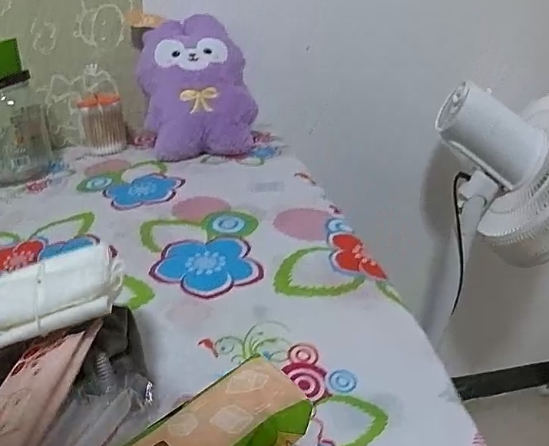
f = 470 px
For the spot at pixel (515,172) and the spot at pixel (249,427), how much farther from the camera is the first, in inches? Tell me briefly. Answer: The spot at pixel (515,172) is 21.1 inches farther back.
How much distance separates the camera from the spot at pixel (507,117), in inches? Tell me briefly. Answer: 24.1 inches.
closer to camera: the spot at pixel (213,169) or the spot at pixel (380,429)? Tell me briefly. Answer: The spot at pixel (380,429) is the nearer one.
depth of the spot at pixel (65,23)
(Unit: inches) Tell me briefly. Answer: It's roughly 23.7 inches from the lens.
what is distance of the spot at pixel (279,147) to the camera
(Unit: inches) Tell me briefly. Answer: Approximately 24.1 inches.
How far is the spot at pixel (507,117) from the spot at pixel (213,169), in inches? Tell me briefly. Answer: That's roughly 16.6 inches.
